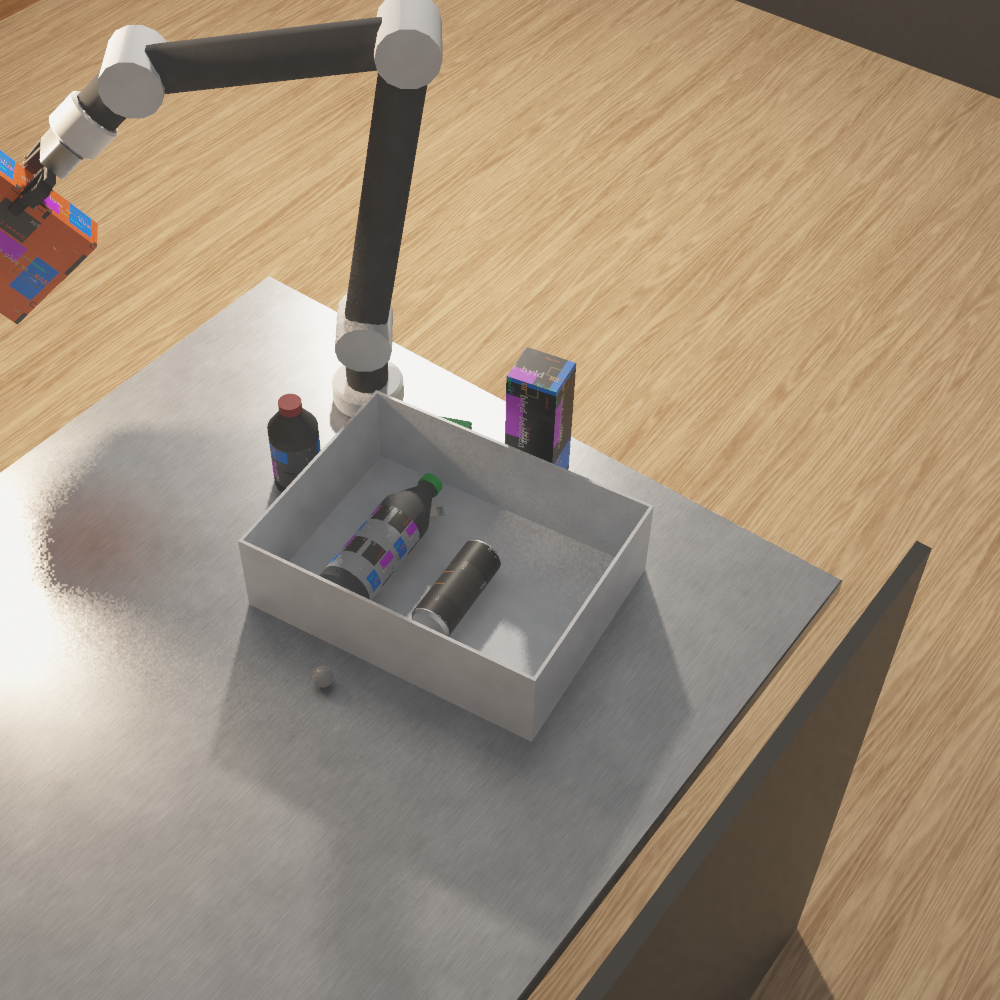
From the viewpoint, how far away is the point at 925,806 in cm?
264.8

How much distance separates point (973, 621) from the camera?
293.2 cm

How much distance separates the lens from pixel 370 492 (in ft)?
6.44

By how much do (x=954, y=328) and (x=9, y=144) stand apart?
2.50 meters

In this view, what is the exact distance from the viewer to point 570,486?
1.84 meters

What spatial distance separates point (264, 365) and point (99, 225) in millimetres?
1819

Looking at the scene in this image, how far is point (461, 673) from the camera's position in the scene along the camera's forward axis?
1686 millimetres

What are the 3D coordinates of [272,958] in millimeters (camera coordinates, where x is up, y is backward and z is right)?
(-472, -1525, -234)

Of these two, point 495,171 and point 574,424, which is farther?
point 495,171

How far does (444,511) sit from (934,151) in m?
2.61

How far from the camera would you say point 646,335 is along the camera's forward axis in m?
3.49

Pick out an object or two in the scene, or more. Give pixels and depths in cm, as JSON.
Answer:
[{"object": "bottle", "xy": [292, 440], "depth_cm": 188.4}, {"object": "can", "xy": [457, 587], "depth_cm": 178.9}]

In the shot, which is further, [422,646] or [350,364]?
[350,364]

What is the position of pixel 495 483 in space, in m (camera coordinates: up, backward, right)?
(0.021, -1.919, -0.006)

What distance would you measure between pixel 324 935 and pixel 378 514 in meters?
0.53

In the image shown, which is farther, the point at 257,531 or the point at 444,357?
the point at 444,357

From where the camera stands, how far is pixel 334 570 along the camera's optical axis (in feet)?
5.85

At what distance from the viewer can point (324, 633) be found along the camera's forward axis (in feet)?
5.86
